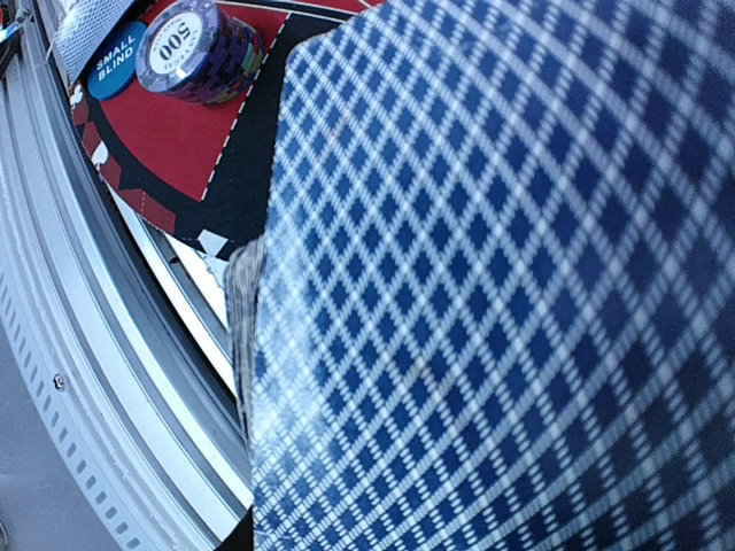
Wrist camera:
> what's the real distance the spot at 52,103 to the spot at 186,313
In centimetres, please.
19
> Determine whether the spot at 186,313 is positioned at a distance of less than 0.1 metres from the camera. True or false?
False.
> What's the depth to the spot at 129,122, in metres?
0.16
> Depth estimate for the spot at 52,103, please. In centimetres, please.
19
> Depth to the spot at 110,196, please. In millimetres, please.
182
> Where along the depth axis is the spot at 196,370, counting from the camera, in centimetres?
16
